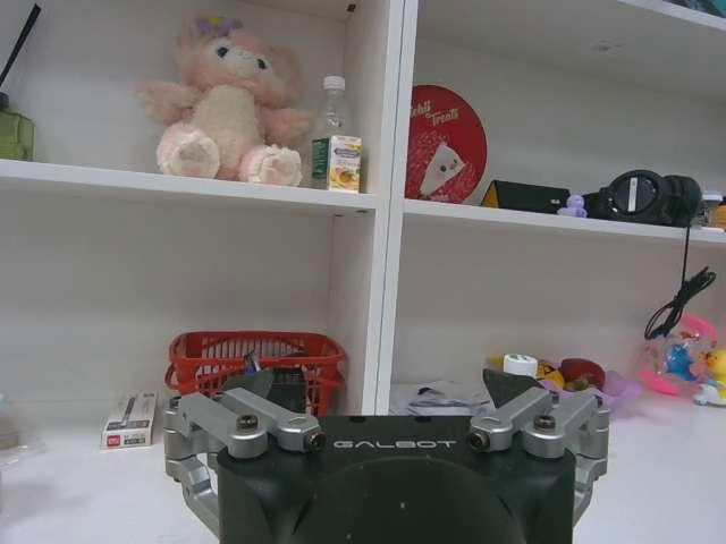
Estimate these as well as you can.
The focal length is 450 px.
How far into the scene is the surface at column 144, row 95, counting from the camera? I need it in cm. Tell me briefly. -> Around 59.8 cm.
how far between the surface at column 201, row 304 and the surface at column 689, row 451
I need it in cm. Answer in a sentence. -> They're about 80.0 cm apart.
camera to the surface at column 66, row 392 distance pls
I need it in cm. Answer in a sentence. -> Its depth is about 69.8 cm.
